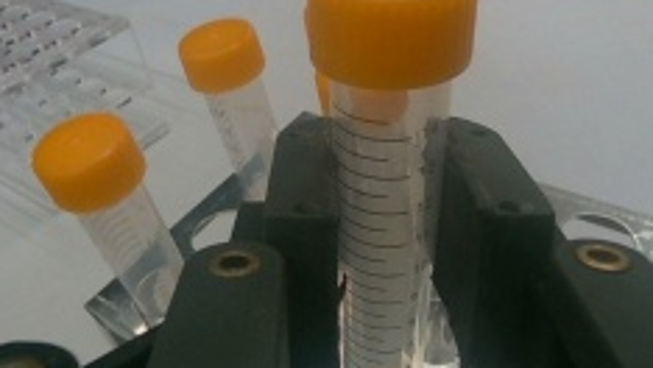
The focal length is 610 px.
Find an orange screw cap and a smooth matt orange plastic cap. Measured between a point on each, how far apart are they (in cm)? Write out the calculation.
Orange screw cap: at (224, 57), depth: about 15.3 cm
Smooth matt orange plastic cap: at (87, 154), depth: about 12.3 cm
Offset in the image plane: about 3.4 cm
Depth offset = 15.3 - 12.3 = 3.0 cm
Total distance = sqrt(offset in the image plane^2 + depth offset^2) = sqrt(3.4^2 + 3.0^2) = 4.5 cm
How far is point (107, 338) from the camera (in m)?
0.24
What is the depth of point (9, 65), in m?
0.29
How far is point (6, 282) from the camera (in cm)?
27.5
